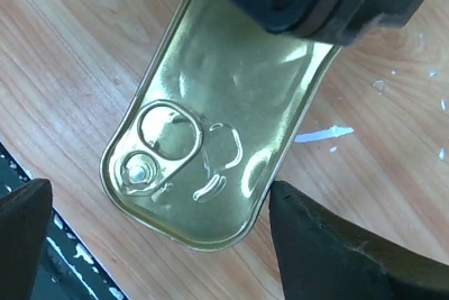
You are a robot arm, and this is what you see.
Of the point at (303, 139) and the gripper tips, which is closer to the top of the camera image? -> The point at (303, 139) is closer to the top edge than the gripper tips.
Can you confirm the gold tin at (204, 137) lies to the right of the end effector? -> yes
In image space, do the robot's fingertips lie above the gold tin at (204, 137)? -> No.
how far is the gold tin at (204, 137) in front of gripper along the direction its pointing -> Roughly 1.2 cm ahead of the tips.
